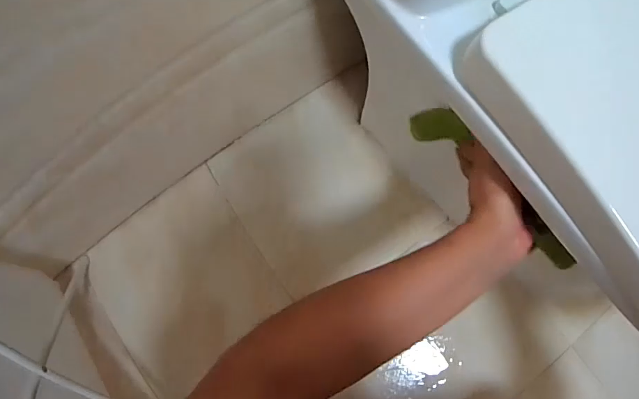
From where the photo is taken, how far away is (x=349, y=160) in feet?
2.188

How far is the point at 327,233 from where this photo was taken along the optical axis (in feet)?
2.117

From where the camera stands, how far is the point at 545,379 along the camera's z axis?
58.2 cm

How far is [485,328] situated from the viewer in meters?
0.591

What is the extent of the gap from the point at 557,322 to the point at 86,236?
77.2 centimetres

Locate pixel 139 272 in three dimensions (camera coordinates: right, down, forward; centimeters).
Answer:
(-29.7, 12.1, 64.8)

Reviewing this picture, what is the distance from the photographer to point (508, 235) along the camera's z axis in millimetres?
319

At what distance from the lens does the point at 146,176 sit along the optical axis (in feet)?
2.014

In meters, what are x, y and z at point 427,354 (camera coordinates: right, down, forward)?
(0.148, 0.230, 0.585)

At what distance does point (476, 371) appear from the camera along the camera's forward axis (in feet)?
1.908

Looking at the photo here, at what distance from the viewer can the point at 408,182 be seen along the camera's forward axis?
0.655 metres

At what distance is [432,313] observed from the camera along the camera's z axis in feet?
1.027

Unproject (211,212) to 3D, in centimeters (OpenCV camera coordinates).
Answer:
(-17.2, 2.3, 66.3)
